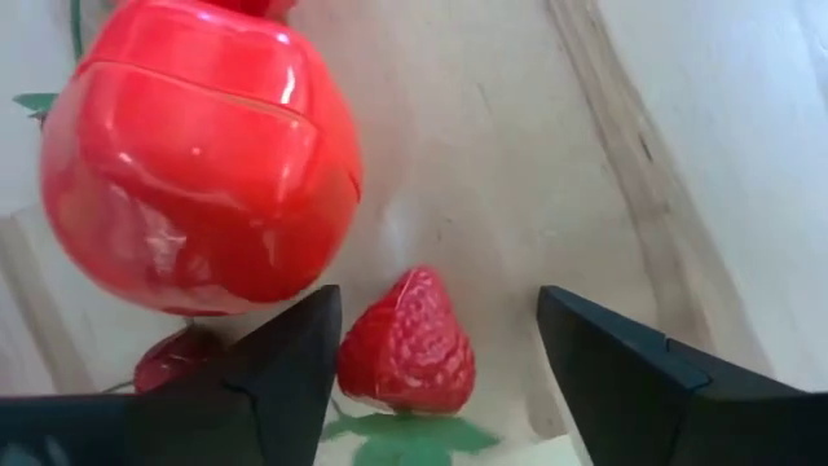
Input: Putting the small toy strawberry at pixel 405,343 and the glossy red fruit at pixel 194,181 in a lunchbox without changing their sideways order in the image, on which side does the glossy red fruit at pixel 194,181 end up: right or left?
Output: Left
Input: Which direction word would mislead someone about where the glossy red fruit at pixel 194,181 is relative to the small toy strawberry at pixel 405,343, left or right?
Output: Right
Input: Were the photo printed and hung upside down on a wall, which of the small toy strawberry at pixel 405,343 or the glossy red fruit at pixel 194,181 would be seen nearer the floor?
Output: The glossy red fruit
